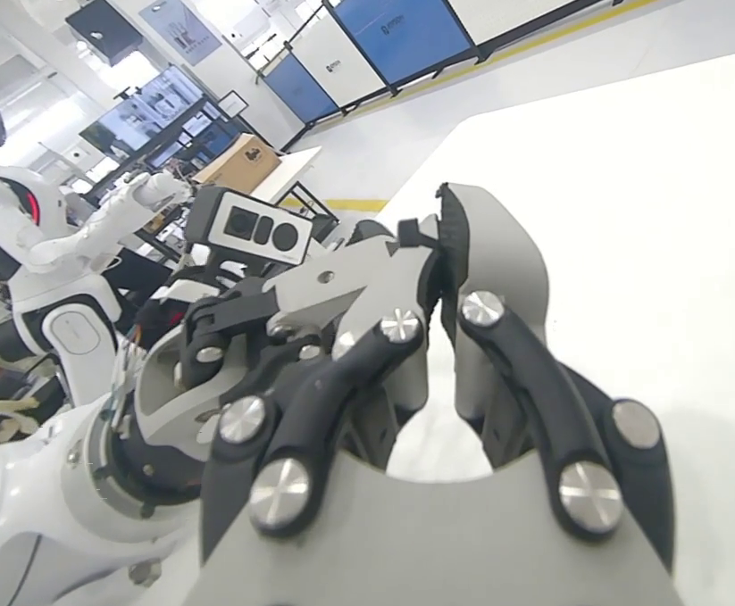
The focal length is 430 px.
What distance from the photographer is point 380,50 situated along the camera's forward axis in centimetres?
347.3

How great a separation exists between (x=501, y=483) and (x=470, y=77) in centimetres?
316.6

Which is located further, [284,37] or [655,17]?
[284,37]

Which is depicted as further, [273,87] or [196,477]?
[273,87]

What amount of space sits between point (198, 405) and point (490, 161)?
0.432 m

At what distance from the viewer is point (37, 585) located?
24.6 cm

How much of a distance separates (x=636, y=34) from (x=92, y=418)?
7.540ft

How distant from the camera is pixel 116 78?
174.64 inches

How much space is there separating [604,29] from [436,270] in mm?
2498

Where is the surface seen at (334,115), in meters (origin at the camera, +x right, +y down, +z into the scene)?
(-0.369, -2.348, 4.845)

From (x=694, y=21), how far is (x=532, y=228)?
6.136 feet

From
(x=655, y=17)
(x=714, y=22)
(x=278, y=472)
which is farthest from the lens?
(x=655, y=17)

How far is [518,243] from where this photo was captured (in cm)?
9.6

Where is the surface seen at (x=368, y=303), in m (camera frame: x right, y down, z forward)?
(0.002, -0.001, 0.097)

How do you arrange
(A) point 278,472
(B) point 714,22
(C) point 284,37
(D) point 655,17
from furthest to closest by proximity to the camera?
1. (C) point 284,37
2. (D) point 655,17
3. (B) point 714,22
4. (A) point 278,472

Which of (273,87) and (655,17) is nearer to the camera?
(655,17)

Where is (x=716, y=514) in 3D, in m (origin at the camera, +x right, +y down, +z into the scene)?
(0.150, 0.090, 0.166)

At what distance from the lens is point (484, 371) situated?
86mm

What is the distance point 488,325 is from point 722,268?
0.736ft

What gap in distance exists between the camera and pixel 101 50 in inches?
159.85

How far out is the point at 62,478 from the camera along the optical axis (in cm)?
22.4

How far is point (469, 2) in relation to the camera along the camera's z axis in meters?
2.477

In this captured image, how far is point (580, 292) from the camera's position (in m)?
0.274
